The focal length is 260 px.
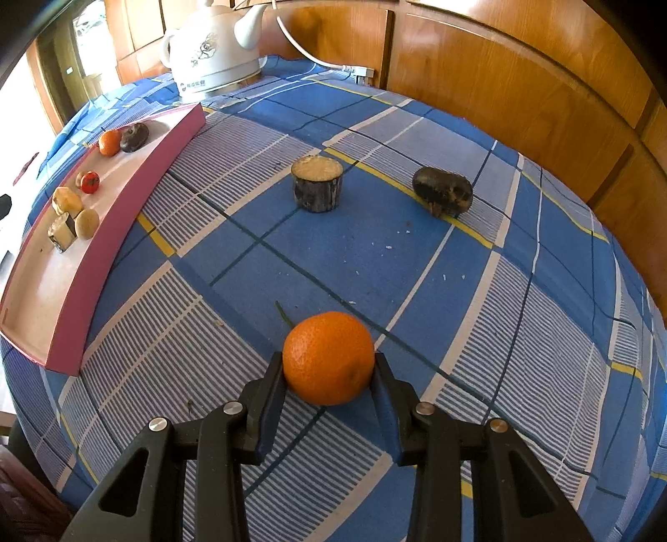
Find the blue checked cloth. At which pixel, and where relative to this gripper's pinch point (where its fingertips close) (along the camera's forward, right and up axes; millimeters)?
[480,334], offset (6, 91, 10)

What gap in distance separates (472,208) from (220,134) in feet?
0.838

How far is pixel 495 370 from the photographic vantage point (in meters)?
0.124

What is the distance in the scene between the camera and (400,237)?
6.49 inches

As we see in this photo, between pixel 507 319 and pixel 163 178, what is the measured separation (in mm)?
302

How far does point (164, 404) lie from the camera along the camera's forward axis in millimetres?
107

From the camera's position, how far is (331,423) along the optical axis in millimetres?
112

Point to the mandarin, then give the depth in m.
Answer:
[328,357], 0.099 m

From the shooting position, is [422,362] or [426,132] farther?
[426,132]

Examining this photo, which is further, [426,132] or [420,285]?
[426,132]

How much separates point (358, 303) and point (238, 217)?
10.2 cm

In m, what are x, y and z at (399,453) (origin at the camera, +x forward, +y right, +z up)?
(0.064, 0.021, -0.049)

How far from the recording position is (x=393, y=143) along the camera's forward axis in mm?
217

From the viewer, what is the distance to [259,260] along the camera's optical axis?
151 millimetres

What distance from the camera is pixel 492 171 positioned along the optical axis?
21.0cm

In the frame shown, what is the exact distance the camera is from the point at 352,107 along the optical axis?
0.826 feet

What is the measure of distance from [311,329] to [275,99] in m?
0.308

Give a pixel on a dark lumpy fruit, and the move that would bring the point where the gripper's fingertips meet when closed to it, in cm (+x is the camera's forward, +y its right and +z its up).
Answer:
[443,192], offset (2.0, 7.5, 10.2)

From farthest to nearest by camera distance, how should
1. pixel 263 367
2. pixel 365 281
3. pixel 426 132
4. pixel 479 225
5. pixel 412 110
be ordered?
pixel 412 110 > pixel 426 132 > pixel 479 225 > pixel 365 281 > pixel 263 367

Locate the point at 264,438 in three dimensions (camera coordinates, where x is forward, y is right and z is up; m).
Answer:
(0.069, -0.020, -0.046)
